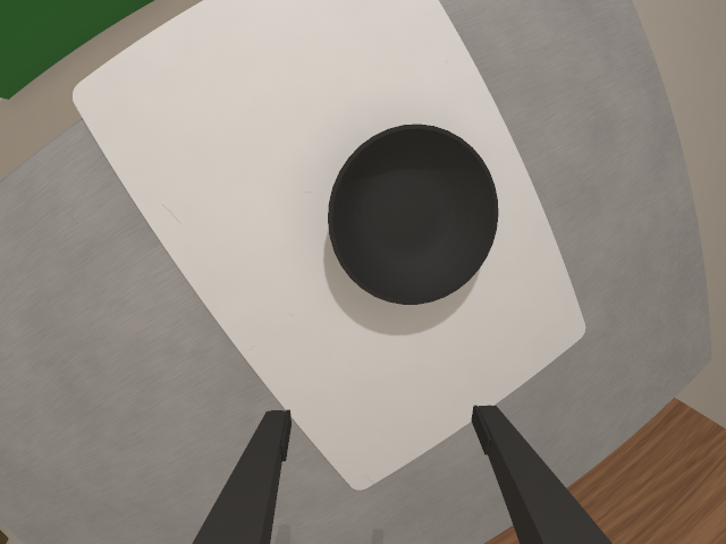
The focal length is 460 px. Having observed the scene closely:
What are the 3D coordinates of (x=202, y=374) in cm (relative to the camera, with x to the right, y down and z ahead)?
(-11.7, 7.5, 31.5)

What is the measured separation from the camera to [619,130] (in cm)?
35.6

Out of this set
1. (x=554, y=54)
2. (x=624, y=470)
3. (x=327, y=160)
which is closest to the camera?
(x=327, y=160)

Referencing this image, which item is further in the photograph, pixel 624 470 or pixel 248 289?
pixel 624 470

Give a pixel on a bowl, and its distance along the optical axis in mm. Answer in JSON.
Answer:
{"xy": [413, 214], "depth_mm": 320}

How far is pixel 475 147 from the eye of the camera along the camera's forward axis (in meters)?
0.324

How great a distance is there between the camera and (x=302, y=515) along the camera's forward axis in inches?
14.43

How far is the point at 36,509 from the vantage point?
305mm

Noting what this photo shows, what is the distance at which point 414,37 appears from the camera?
0.294 m

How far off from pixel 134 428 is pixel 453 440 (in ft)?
0.884

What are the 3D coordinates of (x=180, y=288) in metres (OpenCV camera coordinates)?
(-0.125, 0.011, 0.298)

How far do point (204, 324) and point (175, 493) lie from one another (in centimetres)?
15.9

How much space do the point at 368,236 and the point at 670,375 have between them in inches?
16.32

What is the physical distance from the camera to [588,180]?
35.8 centimetres

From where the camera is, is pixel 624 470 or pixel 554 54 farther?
pixel 624 470

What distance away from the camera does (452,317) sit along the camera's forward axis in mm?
351

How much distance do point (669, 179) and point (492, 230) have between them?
240mm

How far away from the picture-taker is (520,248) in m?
0.352
